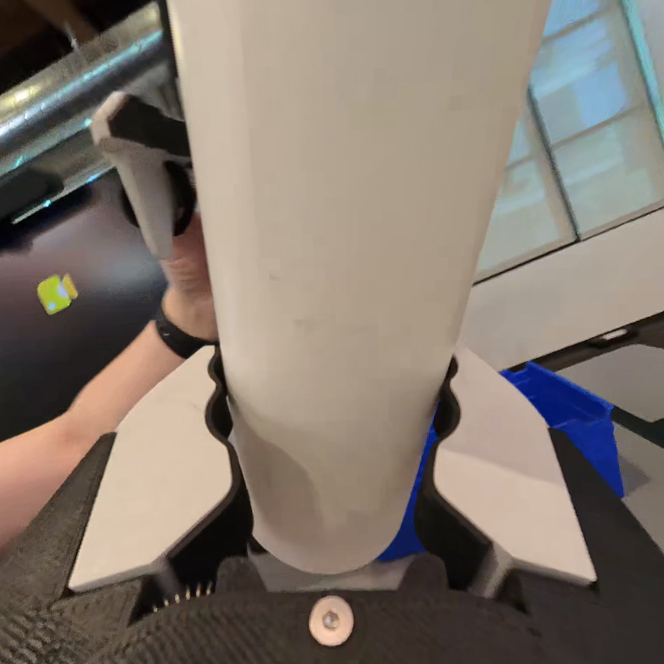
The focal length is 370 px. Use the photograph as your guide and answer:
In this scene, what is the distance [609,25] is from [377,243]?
12.424 feet

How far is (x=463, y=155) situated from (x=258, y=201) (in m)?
0.038

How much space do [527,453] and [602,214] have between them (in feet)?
11.215

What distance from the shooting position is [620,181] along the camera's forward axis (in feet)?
8.954

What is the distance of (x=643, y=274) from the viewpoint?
2691 millimetres

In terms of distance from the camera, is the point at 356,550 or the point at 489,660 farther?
the point at 356,550

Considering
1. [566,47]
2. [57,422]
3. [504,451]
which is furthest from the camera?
[566,47]

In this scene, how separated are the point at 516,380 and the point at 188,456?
0.559 metres

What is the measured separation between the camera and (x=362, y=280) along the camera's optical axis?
7.6 centimetres

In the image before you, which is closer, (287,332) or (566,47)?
(287,332)

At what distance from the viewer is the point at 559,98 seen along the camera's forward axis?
273.7cm

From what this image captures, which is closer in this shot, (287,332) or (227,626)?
(227,626)

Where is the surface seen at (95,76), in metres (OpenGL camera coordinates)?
(-1.346, 1.445, -2.270)

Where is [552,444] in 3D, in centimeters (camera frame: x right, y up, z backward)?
(5.0, -2.6, -8.1)

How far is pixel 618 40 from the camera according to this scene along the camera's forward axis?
265.8cm

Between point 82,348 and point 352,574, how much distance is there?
1650 millimetres

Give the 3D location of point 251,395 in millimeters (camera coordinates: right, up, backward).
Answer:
(-22, -17, -98)

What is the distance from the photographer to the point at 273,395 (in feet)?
0.305

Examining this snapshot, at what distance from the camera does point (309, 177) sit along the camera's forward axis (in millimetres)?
67

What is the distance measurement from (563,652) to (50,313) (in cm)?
200.3

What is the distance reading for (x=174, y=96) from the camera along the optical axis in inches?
115.04

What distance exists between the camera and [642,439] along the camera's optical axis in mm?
429

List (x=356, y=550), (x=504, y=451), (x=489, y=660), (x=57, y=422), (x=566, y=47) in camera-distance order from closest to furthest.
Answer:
1. (x=489, y=660)
2. (x=504, y=451)
3. (x=356, y=550)
4. (x=57, y=422)
5. (x=566, y=47)
